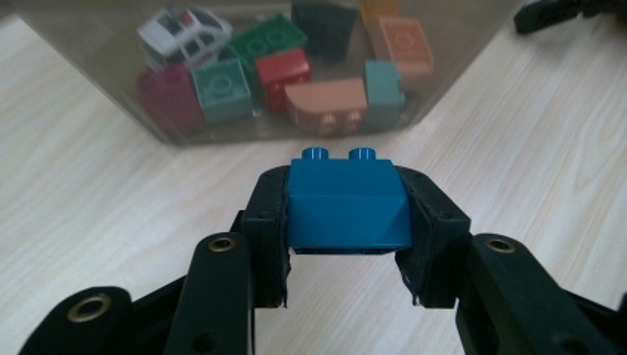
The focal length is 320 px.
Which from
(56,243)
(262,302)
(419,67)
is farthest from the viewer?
(56,243)

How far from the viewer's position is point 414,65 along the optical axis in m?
0.16

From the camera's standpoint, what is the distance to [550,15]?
245 mm

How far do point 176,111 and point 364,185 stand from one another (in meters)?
0.13

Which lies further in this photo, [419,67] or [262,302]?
[419,67]

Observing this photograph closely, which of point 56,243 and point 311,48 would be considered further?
point 56,243

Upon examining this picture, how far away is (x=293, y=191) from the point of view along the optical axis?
0.294 feet

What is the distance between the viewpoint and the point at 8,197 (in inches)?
7.79

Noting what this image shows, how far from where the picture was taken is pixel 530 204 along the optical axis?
20.9 cm

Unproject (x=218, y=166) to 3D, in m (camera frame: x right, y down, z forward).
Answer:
(-0.063, -0.007, 0.212)

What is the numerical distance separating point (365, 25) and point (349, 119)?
75mm

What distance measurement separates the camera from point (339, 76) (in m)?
0.16

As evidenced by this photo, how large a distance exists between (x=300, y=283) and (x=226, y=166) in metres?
0.09

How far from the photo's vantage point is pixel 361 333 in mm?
175

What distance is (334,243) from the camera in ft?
0.29

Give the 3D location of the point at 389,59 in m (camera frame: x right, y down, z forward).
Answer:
(0.036, -0.056, 0.153)

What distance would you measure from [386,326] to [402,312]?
0.01 m
